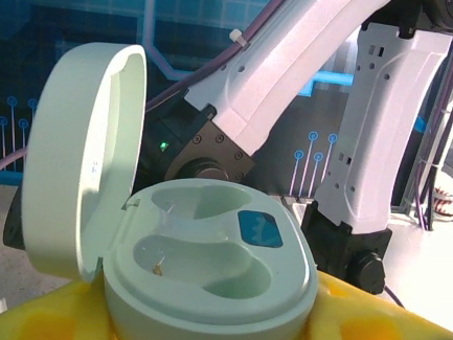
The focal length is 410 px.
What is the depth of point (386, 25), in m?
0.348
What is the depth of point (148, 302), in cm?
6.2
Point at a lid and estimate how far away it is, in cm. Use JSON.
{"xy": [89, 119], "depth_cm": 6.4}
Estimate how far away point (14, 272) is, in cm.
49.8
